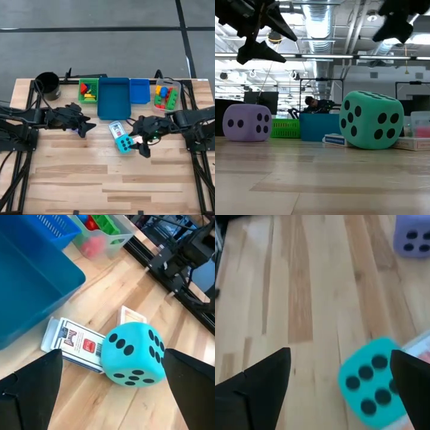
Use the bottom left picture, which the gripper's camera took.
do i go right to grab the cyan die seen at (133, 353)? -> yes
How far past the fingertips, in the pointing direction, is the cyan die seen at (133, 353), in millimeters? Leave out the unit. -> 144
